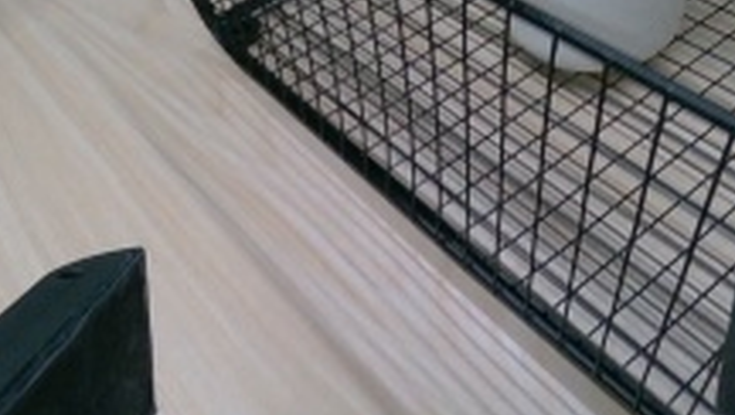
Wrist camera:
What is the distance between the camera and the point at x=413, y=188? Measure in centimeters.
Roughly 25.5 centimeters
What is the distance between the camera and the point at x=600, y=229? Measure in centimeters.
Roughly 23.8 centimeters
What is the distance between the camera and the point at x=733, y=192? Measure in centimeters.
Roughly 24.0 centimeters
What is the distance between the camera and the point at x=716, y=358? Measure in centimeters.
Roughly 20.4 centimeters
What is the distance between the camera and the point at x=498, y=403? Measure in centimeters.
Roughly 20.6 centimeters
